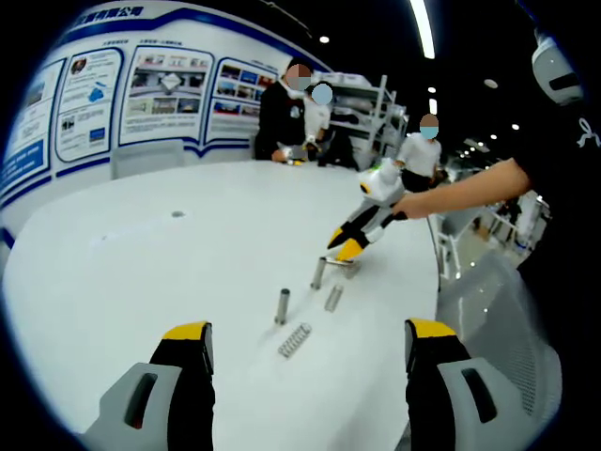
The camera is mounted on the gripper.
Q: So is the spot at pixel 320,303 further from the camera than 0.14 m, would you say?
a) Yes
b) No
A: a) Yes
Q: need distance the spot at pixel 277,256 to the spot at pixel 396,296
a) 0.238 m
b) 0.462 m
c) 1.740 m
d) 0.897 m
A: a) 0.238 m
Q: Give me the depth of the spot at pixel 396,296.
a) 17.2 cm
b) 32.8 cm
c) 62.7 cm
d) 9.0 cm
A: b) 32.8 cm
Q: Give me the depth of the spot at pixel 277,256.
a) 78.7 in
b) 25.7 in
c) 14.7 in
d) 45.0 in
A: c) 14.7 in
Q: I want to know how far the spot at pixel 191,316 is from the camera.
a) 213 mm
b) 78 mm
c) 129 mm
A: a) 213 mm
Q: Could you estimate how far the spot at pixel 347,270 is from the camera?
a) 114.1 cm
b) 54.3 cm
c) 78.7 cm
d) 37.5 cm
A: d) 37.5 cm
